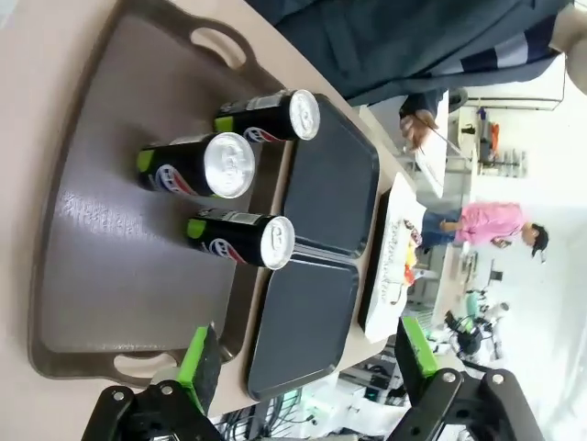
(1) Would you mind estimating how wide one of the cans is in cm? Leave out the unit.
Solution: 4.8
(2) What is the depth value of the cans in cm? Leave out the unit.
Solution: 31.2
